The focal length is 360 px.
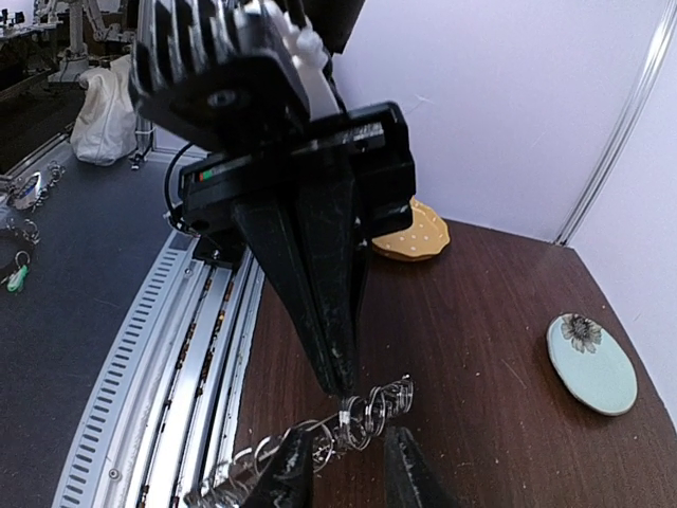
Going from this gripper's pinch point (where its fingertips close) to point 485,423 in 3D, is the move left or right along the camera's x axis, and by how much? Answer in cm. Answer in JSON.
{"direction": "right", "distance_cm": 16.6}

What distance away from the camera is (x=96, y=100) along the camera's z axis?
0.525m

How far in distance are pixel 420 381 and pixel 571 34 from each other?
0.698m

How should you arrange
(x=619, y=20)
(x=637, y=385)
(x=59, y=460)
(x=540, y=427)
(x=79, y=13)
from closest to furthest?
(x=59, y=460)
(x=540, y=427)
(x=637, y=385)
(x=619, y=20)
(x=79, y=13)

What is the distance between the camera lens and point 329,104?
134 millimetres

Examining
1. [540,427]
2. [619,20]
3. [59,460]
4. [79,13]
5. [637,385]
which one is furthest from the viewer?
[79,13]

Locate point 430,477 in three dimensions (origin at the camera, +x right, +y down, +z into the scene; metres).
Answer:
(0.019, 0.048, 0.065)

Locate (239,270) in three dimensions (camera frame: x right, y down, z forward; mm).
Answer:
(-141, 26, 477)

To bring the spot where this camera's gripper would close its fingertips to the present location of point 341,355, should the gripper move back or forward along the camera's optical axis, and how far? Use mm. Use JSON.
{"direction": "forward", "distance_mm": 30}

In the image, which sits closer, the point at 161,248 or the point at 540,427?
the point at 540,427

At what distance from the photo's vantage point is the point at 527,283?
0.608 m

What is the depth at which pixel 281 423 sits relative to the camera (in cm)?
32.8

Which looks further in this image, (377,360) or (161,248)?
(161,248)

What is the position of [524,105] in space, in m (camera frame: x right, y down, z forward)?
(0.369, -0.297, 0.628)

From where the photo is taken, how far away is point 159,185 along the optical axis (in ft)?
1.903

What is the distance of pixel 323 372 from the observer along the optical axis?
0.403 feet

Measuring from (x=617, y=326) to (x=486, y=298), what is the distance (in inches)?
13.11

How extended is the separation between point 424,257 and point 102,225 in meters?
0.517

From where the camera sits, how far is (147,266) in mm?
437

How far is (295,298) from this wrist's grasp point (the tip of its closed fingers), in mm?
53

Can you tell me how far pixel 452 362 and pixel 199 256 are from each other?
366 millimetres

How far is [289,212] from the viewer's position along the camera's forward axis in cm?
13.2

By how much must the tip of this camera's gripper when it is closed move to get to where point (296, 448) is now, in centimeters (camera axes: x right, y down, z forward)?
(-1.3, -0.6, -1.3)

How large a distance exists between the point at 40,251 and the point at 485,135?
0.821 meters

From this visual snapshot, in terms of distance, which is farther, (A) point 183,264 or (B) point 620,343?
(B) point 620,343

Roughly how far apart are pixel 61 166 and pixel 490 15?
2.863 feet

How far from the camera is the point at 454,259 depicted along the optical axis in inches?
24.00
